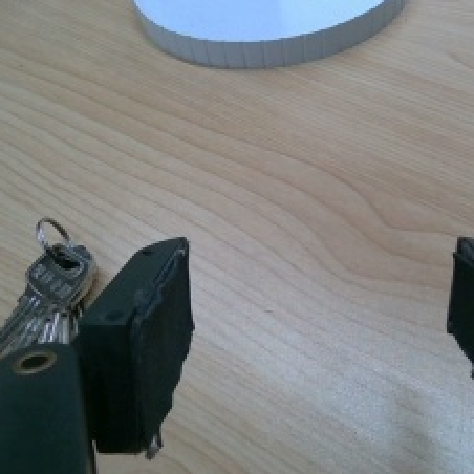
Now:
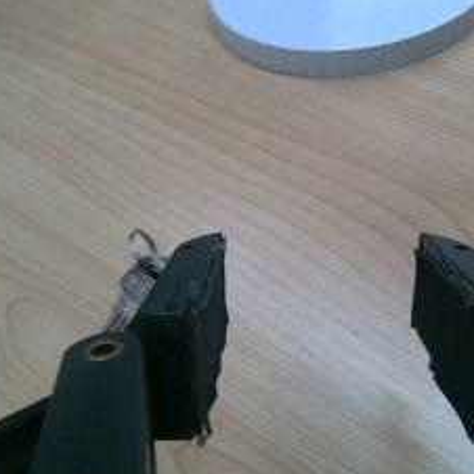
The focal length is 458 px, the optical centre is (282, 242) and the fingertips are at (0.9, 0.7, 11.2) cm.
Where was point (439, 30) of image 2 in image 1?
[358, 20]
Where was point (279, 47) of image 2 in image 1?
[201, 38]
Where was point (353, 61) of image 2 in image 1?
[274, 52]
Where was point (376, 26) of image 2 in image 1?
[291, 19]
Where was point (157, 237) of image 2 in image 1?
[71, 227]
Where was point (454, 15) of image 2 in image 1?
[371, 6]
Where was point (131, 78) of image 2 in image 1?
[51, 72]
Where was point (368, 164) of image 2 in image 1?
[286, 150]
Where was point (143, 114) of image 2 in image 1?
[62, 107]
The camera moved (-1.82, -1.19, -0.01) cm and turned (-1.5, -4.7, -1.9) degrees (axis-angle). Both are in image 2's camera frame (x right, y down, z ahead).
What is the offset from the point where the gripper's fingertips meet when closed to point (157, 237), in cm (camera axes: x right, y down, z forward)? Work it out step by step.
In image 1: (71, 227)
Lens distortion: small
With the camera's turn undone = (71, 227) rotated by (1.5, 4.7, 1.9) degrees = (116, 210)
Shift in x = 116 - 157 = -41 px
Pixels from centre = 116 - 282 = -166 px
Depth = (focal length * move right - pixels from centre * move ahead) / shift = (458 * (-1.82) - (-166) * (-0.01)) / (-41) = (-833.56 - 1.66) / (-41) = -835.22 / (-41) = 20.4 cm
Right of the camera = (x - centre x) * depth / focal length = (157 - 282) * 20.4 / 458 = -5.6 cm
Down from the camera = (y - centre y) * depth / focal length = (237 - 242) * 20.4 / 458 = -0.2 cm
Offset = (right, down, depth) - fingertips = (-5.6, -0.2, 20.4) - (0.9, 0.7, 11.2) = (-6.5, -0.9, 9.2) cm
Between the fingers? no
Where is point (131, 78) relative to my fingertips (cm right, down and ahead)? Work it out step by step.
In image 1: (51, 72)
Lens distortion: small
With the camera's turn undone = (51, 72) rotated by (1.5, 4.7, 1.9) degrees = (100, 58)
Shift in x = 100 - 131 = -31 px
Pixels from centre = 100 - 282 = -182 px
Depth = (focal length * move right - pixels from centre * move ahead) / shift = (458 * (-1.82) - (-182) * (-0.01)) / (-31) = (-833.56 - 1.82) / (-31) = -835.38 / (-31) = 26.9 cm
Right of the camera: about -9.0 cm
Down from the camera: about -9.8 cm
Offset = (right, down, depth) - fingertips = (-9.0, -9.8, 26.9) - (0.9, 0.7, 11.2) = (-9.9, -10.5, 15.7) cm
Between the fingers? no
